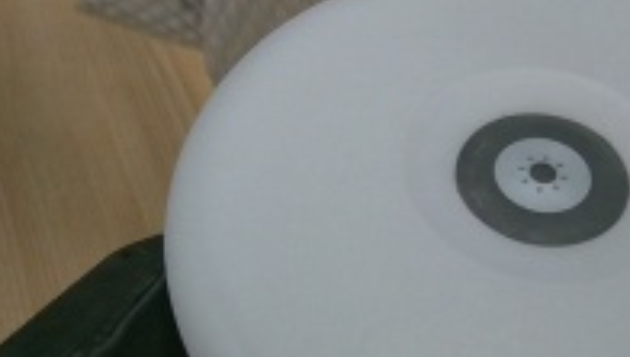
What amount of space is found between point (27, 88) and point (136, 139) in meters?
0.052

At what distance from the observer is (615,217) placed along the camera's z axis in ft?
0.206

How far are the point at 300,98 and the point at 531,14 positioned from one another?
0.029m

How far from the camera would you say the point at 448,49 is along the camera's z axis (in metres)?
0.079

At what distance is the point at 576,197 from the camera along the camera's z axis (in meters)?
0.065

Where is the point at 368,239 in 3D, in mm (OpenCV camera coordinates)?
(5, 6, 65)

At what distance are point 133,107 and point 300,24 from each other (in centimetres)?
19.3

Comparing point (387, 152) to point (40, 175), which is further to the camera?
point (40, 175)

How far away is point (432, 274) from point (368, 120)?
21 mm

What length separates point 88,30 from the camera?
30.0 cm

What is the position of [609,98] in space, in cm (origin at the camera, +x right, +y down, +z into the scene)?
(3.2, -0.9, 7.2)

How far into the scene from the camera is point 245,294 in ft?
0.206

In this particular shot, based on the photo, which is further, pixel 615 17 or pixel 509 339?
pixel 615 17

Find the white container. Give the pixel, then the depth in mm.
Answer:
[544, 313], 57 mm

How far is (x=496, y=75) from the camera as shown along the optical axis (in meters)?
0.076

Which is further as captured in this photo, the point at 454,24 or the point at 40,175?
the point at 40,175

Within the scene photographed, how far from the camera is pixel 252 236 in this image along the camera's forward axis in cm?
6.7

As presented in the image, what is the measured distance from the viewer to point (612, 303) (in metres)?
0.057
